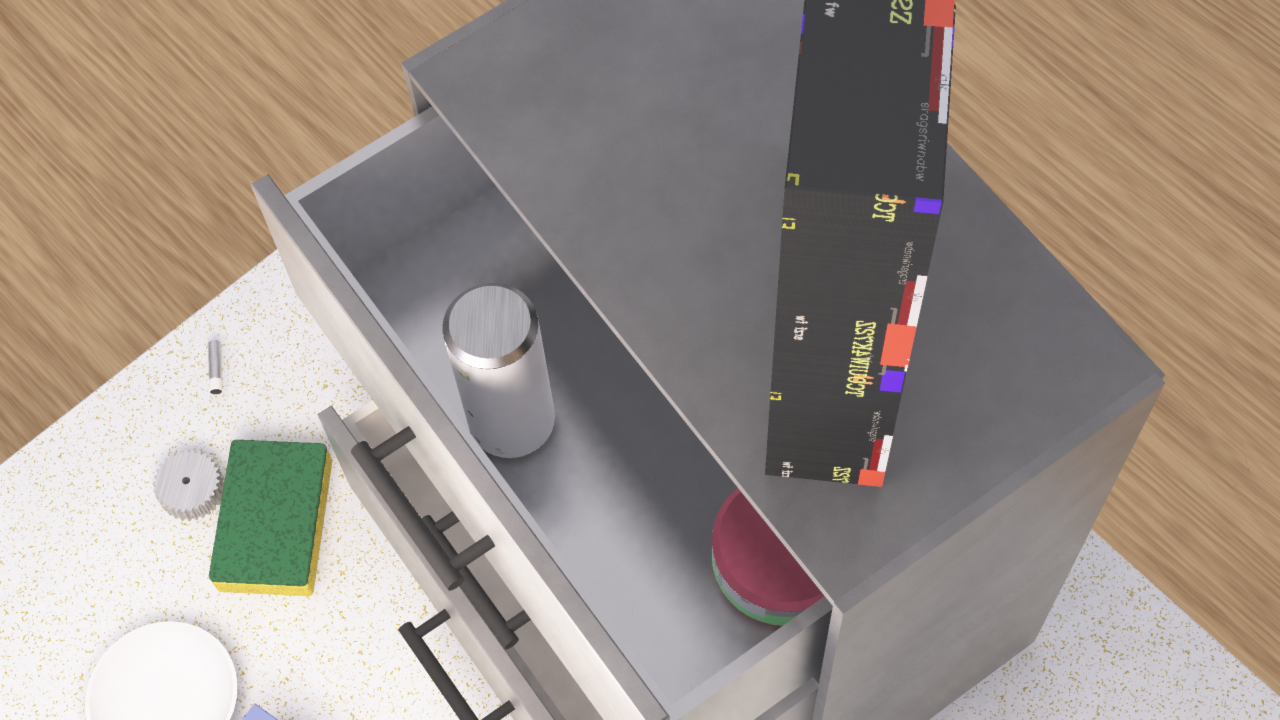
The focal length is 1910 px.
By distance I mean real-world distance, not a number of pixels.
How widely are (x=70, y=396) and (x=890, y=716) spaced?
130.8 centimetres

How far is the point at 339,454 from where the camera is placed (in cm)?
138.8

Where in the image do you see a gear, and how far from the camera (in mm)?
(188, 485), 1471 mm

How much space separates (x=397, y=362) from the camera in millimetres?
1041

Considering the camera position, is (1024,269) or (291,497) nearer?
(1024,269)

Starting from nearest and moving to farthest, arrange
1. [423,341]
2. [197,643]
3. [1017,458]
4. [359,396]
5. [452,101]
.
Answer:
1. [1017,458]
2. [452,101]
3. [423,341]
4. [197,643]
5. [359,396]

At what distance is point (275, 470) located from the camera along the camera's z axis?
1463 millimetres

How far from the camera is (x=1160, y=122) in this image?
2377mm

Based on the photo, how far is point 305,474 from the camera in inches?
57.51

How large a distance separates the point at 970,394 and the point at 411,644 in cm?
50.7

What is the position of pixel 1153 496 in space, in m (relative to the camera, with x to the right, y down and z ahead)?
(0.581, 0.154, 2.163)

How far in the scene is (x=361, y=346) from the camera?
1.076 meters

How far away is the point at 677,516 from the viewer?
1.141 metres

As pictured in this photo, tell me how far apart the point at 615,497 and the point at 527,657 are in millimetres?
306

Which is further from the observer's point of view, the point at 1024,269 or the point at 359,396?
the point at 359,396

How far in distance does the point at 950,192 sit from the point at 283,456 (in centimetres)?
62.4

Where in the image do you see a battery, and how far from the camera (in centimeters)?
(215, 367), 152.5 centimeters

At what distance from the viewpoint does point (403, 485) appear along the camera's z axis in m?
1.475

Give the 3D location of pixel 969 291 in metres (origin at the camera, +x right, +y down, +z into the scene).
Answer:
(0.179, -0.037, 1.038)
